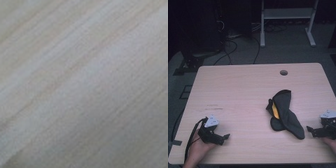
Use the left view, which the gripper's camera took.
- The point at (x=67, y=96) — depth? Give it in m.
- 0.113 meters
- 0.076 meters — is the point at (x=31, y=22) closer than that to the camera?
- no
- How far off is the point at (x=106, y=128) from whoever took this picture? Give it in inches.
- 4.1 inches
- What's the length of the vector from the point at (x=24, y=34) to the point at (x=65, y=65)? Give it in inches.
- 0.9 inches
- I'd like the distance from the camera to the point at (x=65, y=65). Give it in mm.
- 120 millimeters
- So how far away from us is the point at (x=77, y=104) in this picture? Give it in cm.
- 11.1 centimeters
